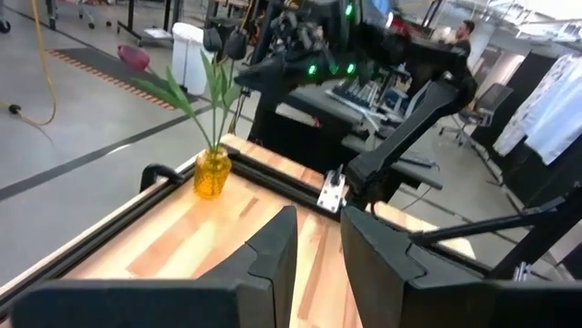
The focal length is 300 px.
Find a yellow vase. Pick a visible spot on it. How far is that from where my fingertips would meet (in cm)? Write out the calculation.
Where the fingertips would meet: at (320, 218), depth ≈ 11.0 cm
Yellow vase: at (213, 160), depth ≈ 59.8 cm
Forward = object depth - fingertip depth = 59.8 - 11.0 = 48.8 cm
Right of the fingertips ≈ -17.3 cm
Down from the fingertips ≈ -3.1 cm
Straight-line distance = √(forward² + right² + down²) = √(48.8² + (-17.3)² + (-3.1)²) = 51.9 cm
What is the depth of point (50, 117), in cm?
201.8
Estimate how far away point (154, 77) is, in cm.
308.0
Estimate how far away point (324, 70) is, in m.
0.45
